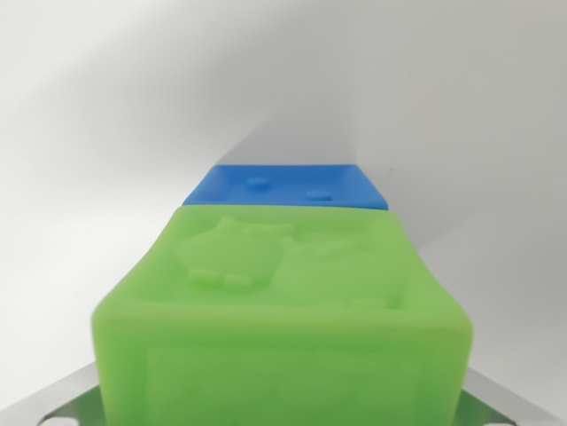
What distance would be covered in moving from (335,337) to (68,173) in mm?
132

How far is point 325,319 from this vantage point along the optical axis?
0.228ft

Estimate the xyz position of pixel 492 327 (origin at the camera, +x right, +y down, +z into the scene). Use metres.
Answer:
(0.080, 0.045, 0.180)

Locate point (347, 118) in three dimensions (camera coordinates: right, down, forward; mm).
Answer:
(20, -34, 157)

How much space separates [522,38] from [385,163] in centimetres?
5.9

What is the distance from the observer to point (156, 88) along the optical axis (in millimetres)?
154

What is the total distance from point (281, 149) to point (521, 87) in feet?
0.278

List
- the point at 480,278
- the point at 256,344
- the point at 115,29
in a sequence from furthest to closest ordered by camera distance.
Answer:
the point at 480,278
the point at 115,29
the point at 256,344

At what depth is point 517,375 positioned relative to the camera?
0.612 ft

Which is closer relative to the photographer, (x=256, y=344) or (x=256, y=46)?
(x=256, y=344)

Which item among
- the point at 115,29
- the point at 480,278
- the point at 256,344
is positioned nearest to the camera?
the point at 256,344

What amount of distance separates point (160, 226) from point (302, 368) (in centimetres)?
11.1

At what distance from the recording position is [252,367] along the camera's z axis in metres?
0.071

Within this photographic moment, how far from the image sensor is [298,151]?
0.160 metres

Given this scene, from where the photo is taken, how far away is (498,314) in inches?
7.03

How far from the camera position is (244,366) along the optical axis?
71mm

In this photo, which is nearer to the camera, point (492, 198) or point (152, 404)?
point (152, 404)

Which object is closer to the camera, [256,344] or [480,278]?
[256,344]

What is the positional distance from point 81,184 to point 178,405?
0.115 metres

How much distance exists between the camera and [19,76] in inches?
6.04

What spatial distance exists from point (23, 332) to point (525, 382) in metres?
0.206

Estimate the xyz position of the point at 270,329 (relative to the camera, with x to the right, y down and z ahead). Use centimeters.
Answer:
(-0.3, 1.8, 6.9)

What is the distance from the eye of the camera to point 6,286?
6.91 inches
